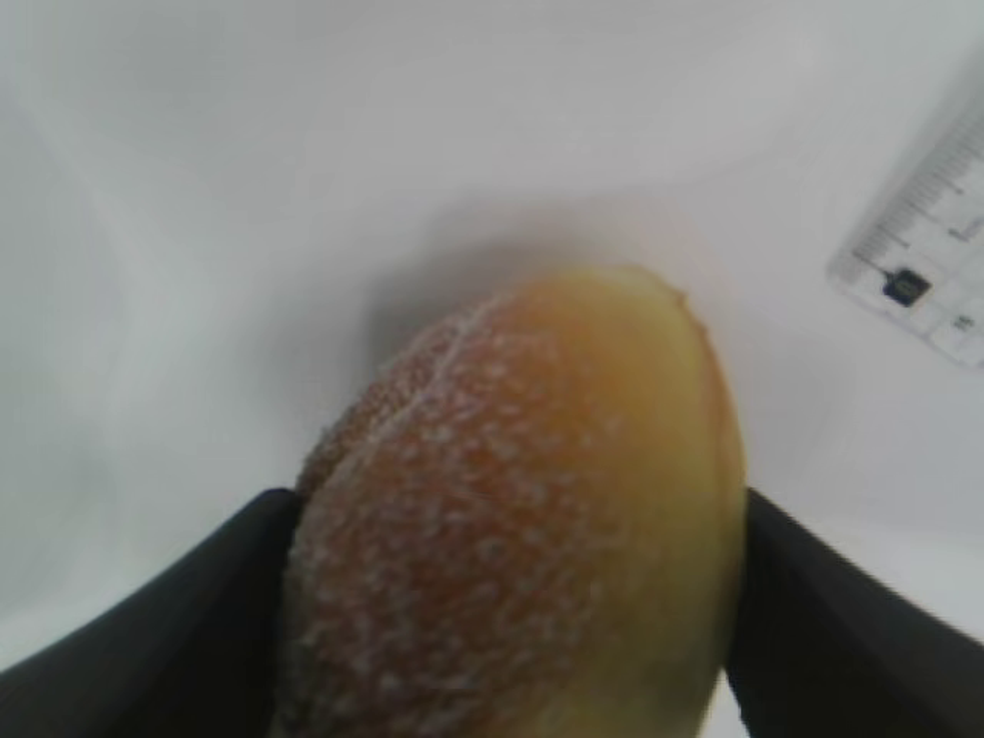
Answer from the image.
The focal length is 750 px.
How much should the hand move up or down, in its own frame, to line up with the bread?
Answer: 2.3 cm up
